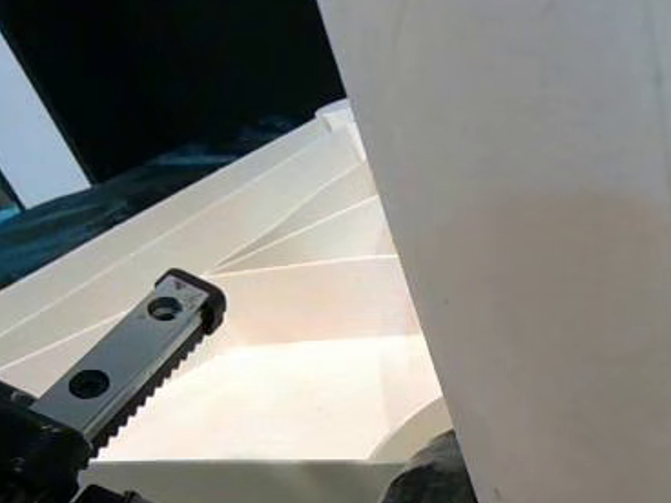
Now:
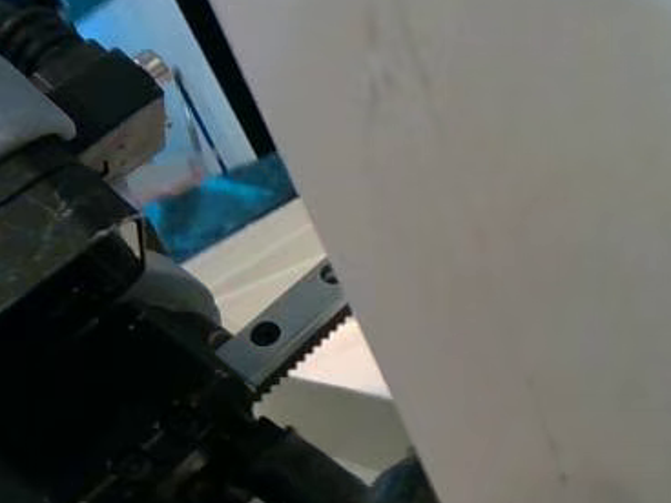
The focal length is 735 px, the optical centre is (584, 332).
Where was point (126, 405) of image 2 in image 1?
out of view
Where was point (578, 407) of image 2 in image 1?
[640, 300]
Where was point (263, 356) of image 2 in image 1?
[90, 409]
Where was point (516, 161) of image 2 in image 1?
[570, 55]
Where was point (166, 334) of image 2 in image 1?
out of view
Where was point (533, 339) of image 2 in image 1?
[596, 234]
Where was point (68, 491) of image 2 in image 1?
out of view
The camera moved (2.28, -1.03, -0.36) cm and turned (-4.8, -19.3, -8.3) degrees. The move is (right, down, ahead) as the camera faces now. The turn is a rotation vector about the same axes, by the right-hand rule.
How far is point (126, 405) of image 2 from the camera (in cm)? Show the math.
Same point in image 1: out of view, so can't triangulate
Depth ≈ 11.1 cm
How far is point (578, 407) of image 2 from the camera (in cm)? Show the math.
Same point in image 1: (640, 300)
Lens distortion: small
Without the rotation = (640, 300) rotated by (4.8, 19.3, 8.3) degrees = (916, 260)
Parallax in x = 916 − 578 = 338 px
Pixels from centre = 916 − 584 = 332 px
Depth = (focal length × move right − pixels from centre × move ahead) ÷ parallax = (735 × 2.28 − 332 × (-0.36)) ÷ 338 = (1675.8 − (-119.52)) ÷ 338 = 1795.32 ÷ 338 = 5.3 cm
